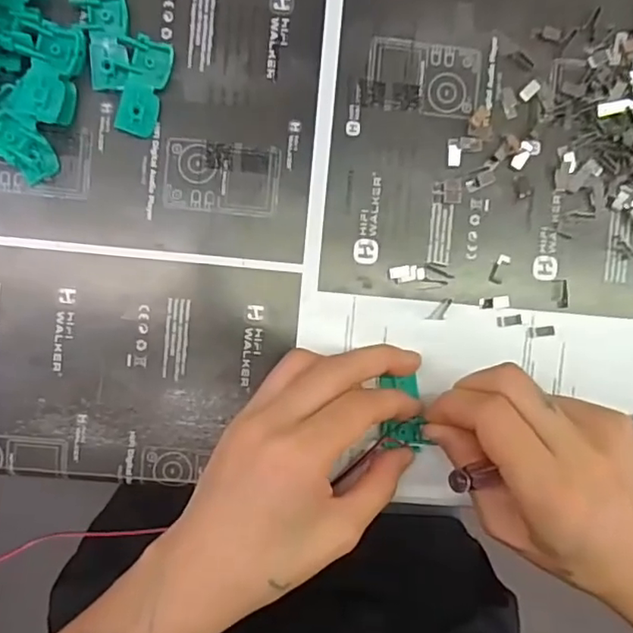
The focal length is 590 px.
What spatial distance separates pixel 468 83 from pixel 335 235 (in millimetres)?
99

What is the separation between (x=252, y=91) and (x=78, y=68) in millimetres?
82

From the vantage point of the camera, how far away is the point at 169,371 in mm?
282

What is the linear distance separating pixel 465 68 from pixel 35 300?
0.239 metres

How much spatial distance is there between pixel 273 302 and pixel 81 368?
0.325 ft

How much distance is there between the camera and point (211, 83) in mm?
289

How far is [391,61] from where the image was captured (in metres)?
0.301

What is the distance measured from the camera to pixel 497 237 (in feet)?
1.009

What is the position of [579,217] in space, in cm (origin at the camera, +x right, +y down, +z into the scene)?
(13.0, -4.9, 31.3)

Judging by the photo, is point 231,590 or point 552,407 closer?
point 231,590

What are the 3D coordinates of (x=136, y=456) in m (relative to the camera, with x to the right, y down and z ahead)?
(-0.089, 0.069, 0.278)

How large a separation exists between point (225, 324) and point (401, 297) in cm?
8.8

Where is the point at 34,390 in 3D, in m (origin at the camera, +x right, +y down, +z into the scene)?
(-0.137, 0.036, 0.273)

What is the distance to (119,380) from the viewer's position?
277mm

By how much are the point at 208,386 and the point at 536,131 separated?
0.205 m

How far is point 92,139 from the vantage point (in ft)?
0.917

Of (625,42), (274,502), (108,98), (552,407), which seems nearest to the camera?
(274,502)

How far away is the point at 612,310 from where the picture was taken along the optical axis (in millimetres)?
318

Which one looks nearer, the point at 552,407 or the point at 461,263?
the point at 552,407

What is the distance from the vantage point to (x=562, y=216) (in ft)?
1.025

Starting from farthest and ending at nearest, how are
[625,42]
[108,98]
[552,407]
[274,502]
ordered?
[625,42]
[108,98]
[552,407]
[274,502]

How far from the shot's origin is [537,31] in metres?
0.311
